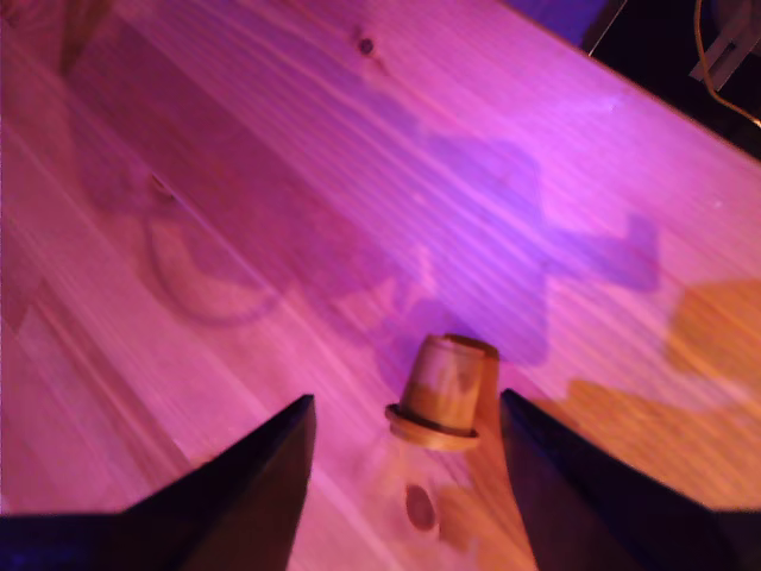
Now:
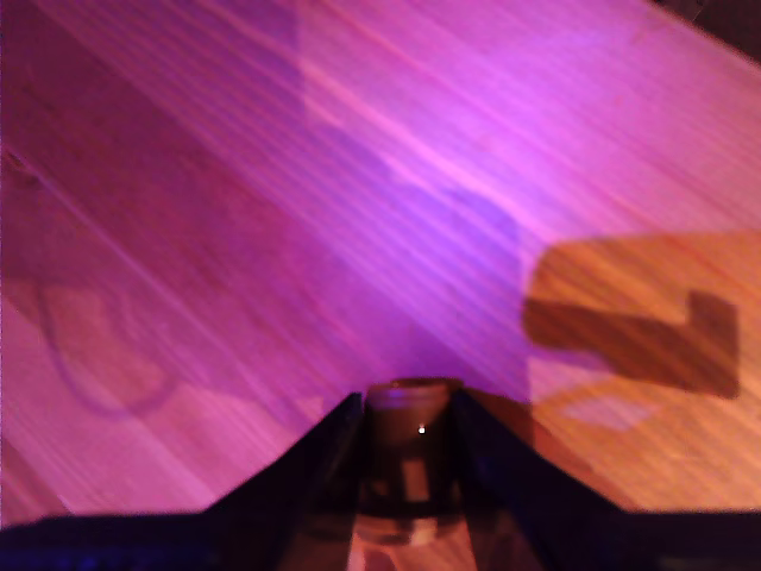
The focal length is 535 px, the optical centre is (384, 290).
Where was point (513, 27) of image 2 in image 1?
[527, 97]
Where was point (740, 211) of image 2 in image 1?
[689, 234]
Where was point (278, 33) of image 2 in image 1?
[358, 96]
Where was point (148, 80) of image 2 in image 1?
[261, 127]
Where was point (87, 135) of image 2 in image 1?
[214, 165]
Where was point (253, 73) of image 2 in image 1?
[338, 124]
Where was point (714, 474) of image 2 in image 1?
[669, 430]
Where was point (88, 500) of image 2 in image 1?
[198, 442]
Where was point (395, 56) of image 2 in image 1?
[441, 115]
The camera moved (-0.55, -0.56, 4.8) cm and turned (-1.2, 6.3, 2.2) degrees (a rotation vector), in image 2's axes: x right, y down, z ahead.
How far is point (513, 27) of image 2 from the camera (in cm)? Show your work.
In image 1: (527, 97)
Lens distortion: small
Without the rotation = (527, 97) rotated by (1.2, -6.3, -2.2) degrees = (459, 85)
Shift in y = 85 − 27 = 58 px
Pixels from centre = 85 − 290 = -205 px
Depth = (focal length × move down − pixels from centre × move ahead) ÷ shift = (535 × (-0.56) − (-205) × 4.8) ÷ 58 = (-299.6 − (-984)) ÷ 58 = 684.4 ÷ 58 = 11.8 cm
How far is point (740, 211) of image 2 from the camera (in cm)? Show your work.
In image 1: (689, 234)
Lens distortion: small
Without the rotation = (689, 234) rotated by (1.2, -6.3, -2.2) degrees = (614, 216)
Shift in x = 614 − 740 = -126 px
Pixels from centre = 614 − 384 = 230 px
Depth = (focal length × move right − pixels from centre × move ahead) ÷ shift = (535 × (-0.55) − 230 × 4.8) ÷ (-126) = (-294.25 − 1104) ÷ (-126) = -1398.25 ÷ (-126) = 11.1 cm
